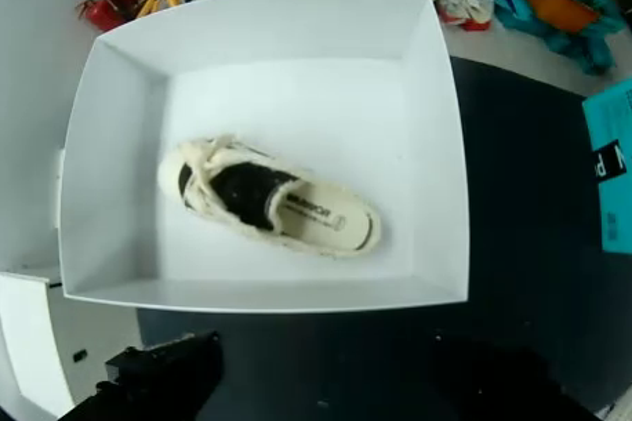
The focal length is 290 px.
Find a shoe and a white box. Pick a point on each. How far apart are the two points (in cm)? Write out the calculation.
Shoe: at (232, 185), depth ≈ 28.2 cm
White box: at (327, 76), depth ≈ 33.9 cm
Offset across the image ≈ 18.4 cm
Depth offset = 33.9 − 28.2 = 5.7 cm
Straight-line distance = √(offset across the image² + depth offset²) = √(18.4² + 5.7²) = 19.3 cm
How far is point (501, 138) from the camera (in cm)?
34.7
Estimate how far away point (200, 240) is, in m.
0.341
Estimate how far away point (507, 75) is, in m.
0.345
